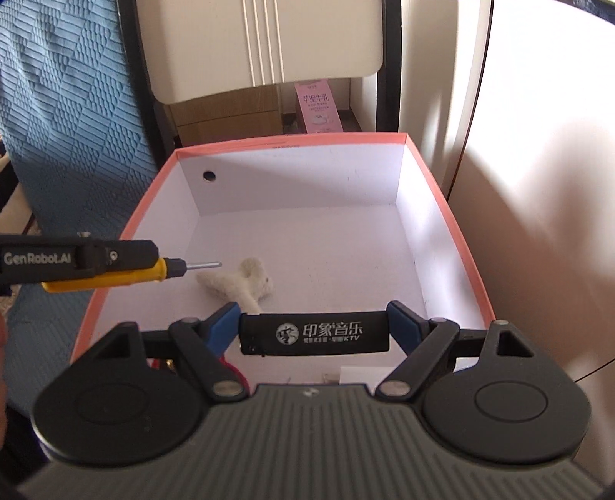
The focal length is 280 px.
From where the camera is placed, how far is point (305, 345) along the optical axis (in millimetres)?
118

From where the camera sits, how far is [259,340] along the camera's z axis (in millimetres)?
116

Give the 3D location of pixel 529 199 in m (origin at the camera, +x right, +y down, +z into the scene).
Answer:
(0.265, -0.047, 0.271)

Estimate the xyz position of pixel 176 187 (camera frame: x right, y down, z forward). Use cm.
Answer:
(-18.1, -6.7, 34.7)

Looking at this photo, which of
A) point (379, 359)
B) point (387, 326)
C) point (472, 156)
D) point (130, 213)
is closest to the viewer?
point (387, 326)

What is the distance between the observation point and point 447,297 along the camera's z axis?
0.243 m

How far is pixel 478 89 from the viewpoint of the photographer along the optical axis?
0.318 m

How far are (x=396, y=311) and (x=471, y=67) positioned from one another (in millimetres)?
376

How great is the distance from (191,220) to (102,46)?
29.7 cm

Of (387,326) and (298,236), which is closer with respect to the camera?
(387,326)

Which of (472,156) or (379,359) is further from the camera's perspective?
(472,156)

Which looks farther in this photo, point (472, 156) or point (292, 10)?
point (472, 156)

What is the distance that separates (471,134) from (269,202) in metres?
0.326

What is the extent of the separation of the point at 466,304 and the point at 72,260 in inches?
10.20

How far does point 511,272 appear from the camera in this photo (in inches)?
12.59

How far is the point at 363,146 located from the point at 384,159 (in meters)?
0.035

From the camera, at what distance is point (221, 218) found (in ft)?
1.360

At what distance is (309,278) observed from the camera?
33.6 cm

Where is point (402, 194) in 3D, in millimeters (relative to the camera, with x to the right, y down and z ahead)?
(126, -59, 379)

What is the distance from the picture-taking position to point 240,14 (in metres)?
0.253

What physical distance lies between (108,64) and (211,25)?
6.06 inches

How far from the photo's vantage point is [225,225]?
40.4cm

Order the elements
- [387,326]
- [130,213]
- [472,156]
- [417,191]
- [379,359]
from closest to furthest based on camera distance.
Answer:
[387,326] < [379,359] < [417,191] < [472,156] < [130,213]
